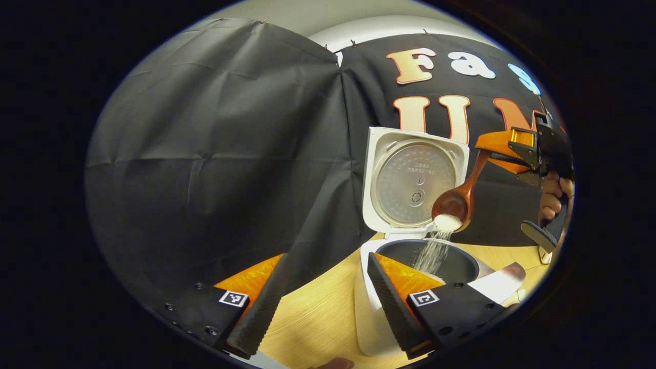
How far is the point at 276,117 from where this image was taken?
0.597m

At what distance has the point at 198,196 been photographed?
40.4 cm

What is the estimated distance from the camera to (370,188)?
33.5cm

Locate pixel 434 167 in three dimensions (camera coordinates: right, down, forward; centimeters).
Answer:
(23.8, -4.9, 30.9)

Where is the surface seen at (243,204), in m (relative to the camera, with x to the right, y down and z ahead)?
(-0.302, 0.072, 0.531)

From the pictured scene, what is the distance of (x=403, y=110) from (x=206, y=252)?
1.053 metres

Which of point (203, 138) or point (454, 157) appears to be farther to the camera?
point (203, 138)

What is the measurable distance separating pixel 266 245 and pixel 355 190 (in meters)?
0.533

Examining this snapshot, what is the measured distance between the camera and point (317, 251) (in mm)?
765

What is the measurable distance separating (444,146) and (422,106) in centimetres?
43.9

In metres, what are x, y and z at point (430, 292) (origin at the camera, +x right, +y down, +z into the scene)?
(0.059, 0.069, 0.061)

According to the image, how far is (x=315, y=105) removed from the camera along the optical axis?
0.761 m

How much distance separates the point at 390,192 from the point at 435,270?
259 mm

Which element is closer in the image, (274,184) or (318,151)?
(274,184)

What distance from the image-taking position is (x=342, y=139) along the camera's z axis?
0.858 m

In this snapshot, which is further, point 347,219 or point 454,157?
point 347,219

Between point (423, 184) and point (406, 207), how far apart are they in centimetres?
7.3

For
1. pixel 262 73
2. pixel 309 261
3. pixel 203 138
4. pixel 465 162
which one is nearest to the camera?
pixel 465 162

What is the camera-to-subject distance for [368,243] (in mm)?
326

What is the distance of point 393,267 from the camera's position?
0.365 ft

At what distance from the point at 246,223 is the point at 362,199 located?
0.442 metres

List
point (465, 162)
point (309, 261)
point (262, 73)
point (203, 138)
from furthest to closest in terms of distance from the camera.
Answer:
point (309, 261)
point (262, 73)
point (203, 138)
point (465, 162)

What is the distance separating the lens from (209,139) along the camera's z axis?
415mm
